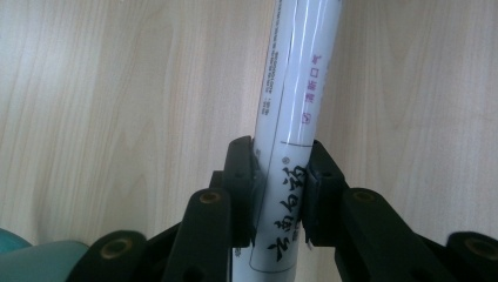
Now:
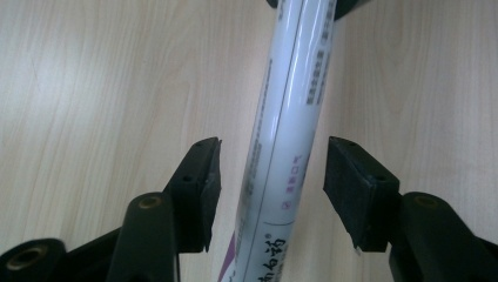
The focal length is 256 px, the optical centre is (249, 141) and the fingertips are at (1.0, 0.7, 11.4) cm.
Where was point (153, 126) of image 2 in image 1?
[132, 75]
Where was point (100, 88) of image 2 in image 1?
[70, 35]
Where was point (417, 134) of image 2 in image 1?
[422, 81]
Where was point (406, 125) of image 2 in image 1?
[411, 71]
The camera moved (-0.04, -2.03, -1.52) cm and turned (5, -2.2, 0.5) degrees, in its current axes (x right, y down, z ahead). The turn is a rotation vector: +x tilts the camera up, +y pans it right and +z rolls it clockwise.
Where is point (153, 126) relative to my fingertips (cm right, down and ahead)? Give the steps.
Same point in image 1: (132, 75)
Lens distortion: small
Without the rotation = (132, 75) rotated by (-5, 2.2, -0.5) degrees = (145, 100)
Shift in y = 100 - 126 = -26 px
Pixels from centre = 100 - 141 = -41 px
Depth = (focal length × move down - pixels from centre × move ahead) / shift = (256 × (-2.03) - (-41) × (-1.52)) / (-26) = (-519.68 - 62.32) / (-26) = -582 / (-26) = 22.4 cm
Right of the camera = (x - centre x) × depth / focal length = (153 - 249) × 22.4 / 256 = -8.4 cm
Down from the camera = (y - centre y) × depth / focal length = (126 - 141) × 22.4 / 256 = -1.3 cm
From the fingertips = (right, down, depth) - fingertips = (-8.4, -1.3, 22.4) - (1.0, 0.7, 11.4) = (-9.4, -2.0, 11.0) cm
Would closing now pinch that exact spot? no
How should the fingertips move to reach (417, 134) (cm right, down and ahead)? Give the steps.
Same point in image 1: (422, 81)
Lens distortion: small
Without the rotation = (422, 81) rotated by (-5, 2.2, -0.5) degrees = (433, 101)
Shift in y = 101 - 134 = -33 px
Pixels from centre = 101 - 141 = -40 px
Depth = (focal length × move down - pixels from centre × move ahead) / shift = (256 × (-2.03) - (-40) × (-1.52)) / (-33) = (-519.68 - 60.8) / (-33) = -580.48 / (-33) = 17.6 cm
Right of the camera ≈ 11.7 cm
Down from the camera ≈ -0.5 cm
From the fingertips = (right, down, depth) - fingertips = (11.7, -0.5, 17.6) - (1.0, 0.7, 11.4) = (10.7, -1.2, 6.2) cm
Would closing now pinch that exact spot? no
